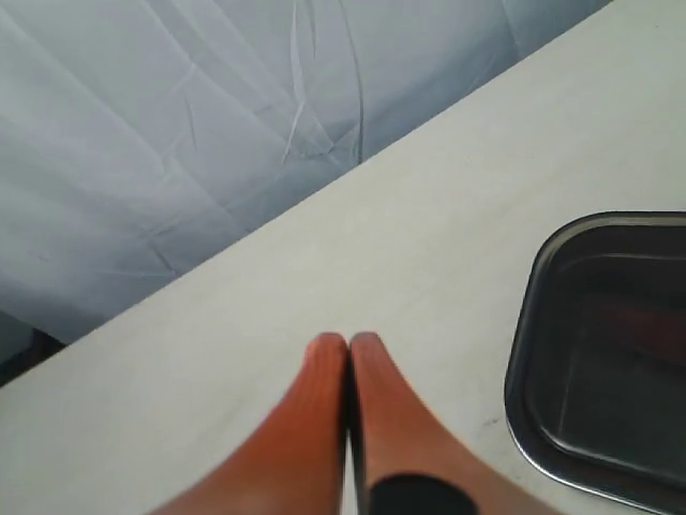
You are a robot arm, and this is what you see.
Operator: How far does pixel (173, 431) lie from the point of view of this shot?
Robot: roughly 468 millimeters
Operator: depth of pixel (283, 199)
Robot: roughly 676 millimeters
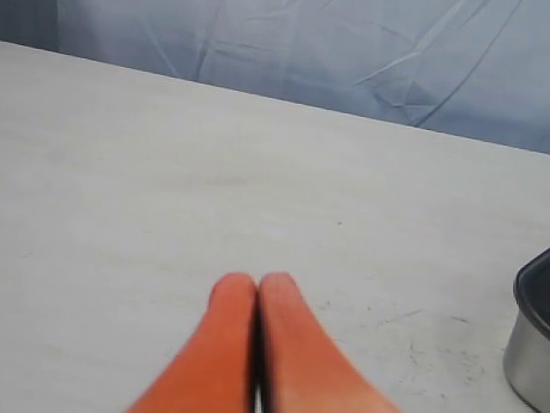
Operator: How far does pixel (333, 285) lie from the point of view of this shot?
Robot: roughly 436 millimeters
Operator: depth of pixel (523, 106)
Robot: roughly 750 millimeters
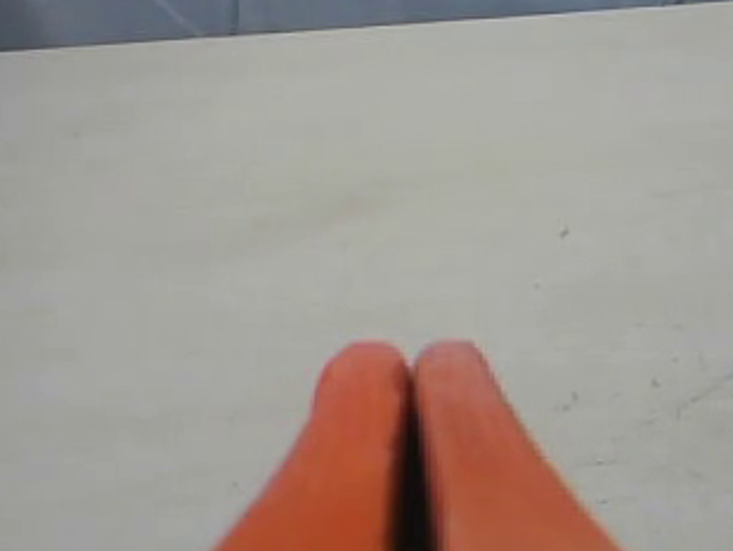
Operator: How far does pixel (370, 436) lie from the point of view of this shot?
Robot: roughly 98 millimeters
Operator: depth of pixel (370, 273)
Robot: roughly 489 millimeters
